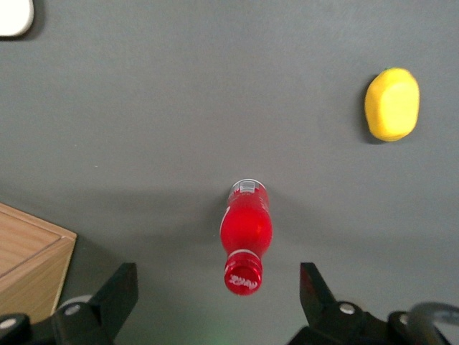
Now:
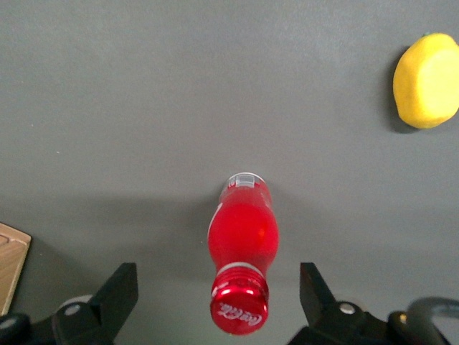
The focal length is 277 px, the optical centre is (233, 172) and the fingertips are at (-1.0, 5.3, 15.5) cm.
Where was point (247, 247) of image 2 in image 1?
[248, 239]
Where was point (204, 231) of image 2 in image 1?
[216, 227]
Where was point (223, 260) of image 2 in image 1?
[231, 248]
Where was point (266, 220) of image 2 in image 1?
[262, 219]
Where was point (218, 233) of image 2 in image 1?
[227, 229]
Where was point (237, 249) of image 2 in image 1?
[241, 240]
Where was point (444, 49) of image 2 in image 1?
[400, 82]
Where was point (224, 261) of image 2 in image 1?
[232, 248]
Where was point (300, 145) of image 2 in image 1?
[292, 155]
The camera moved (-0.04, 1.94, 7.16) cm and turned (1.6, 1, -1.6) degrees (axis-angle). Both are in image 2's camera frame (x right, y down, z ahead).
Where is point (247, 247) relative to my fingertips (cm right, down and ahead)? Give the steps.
Match in image 1: (248, 239)
Lens distortion: small
With the camera's turn undone = (248, 239) rotated by (-1.6, -1, 1.6) degrees = (241, 248)
Shift in x = 241 − 247 = -6 px, too small to triangulate
Depth by eye ≈ 15.9 cm
Right of the camera = (x − centre x) × depth ÷ focal length = (247 − 233) × 15.9 ÷ 277 = 0.8 cm
Down from the camera = (y − centre y) × depth ÷ focal length = (247 − 172) × 15.9 ÷ 277 = 4.3 cm
From the fingertips = (right, down, depth) − fingertips = (0.8, 4.3, 15.9) − (-1.0, 5.3, 15.5) = (1.8, -1.0, 0.4) cm
Between the fingers? maybe
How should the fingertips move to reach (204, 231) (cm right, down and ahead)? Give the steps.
Match in image 1: (216, 227)
Lens distortion: small
With the camera's turn undone = (216, 227) rotated by (-1.6, -1, 1.6) degrees = (209, 235)
Shift in x = 209 − 204 = 5 px, too small to triangulate
Depth by eye ≈ 31.5 cm
Right of the camera = (x − centre x) × depth ÷ focal length = (204 − 233) × 31.5 ÷ 277 = -3.3 cm
Down from the camera = (y − centre y) × depth ÷ focal length = (231 − 172) × 31.5 ÷ 277 = 6.7 cm
From the fingertips = (right, down, depth) − fingertips = (-3.3, 6.7, 31.5) − (-1.0, 5.3, 15.5) = (-2.3, 1.4, 16.0) cm
Between the fingers? no
